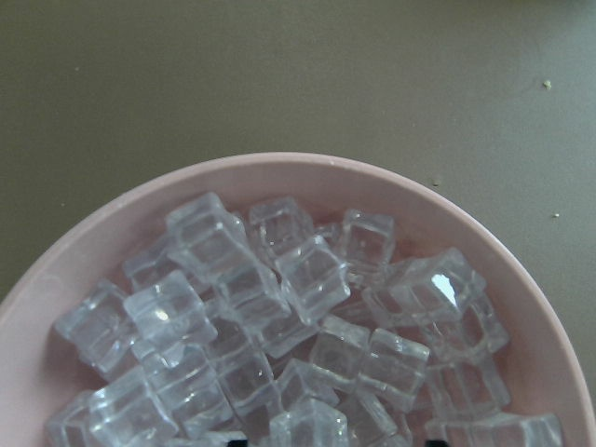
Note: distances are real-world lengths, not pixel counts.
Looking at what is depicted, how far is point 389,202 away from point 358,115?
0.112 meters

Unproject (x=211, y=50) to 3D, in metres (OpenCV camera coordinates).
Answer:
(-0.051, -0.099, 0.250)

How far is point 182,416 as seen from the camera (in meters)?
0.167

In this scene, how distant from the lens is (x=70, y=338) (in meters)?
0.154

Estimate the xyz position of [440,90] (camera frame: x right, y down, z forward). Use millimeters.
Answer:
(86, -80, 262)

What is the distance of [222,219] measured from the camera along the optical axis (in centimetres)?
15.4

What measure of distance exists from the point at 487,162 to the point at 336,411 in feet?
0.561

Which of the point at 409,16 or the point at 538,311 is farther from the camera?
the point at 409,16

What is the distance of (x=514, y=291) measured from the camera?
0.150 metres

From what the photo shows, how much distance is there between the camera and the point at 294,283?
16.1 cm

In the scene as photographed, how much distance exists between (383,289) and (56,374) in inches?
5.09

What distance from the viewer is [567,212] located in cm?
25.9

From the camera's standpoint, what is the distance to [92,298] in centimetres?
15.9

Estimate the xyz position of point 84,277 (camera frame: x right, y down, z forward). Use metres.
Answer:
(-0.075, 0.019, 0.150)

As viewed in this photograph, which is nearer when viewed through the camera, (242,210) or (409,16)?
(242,210)

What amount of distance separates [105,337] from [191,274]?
0.040 m

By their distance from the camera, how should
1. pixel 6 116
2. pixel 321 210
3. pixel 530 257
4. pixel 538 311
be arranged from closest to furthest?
1. pixel 538 311
2. pixel 321 210
3. pixel 6 116
4. pixel 530 257

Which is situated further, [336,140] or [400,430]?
[336,140]

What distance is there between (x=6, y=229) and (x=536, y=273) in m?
0.294

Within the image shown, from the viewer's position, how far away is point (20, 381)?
0.143 metres

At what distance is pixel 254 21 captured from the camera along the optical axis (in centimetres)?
25.5

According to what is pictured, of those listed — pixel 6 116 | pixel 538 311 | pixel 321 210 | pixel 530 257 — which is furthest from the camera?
pixel 530 257

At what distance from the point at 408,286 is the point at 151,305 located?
95 mm
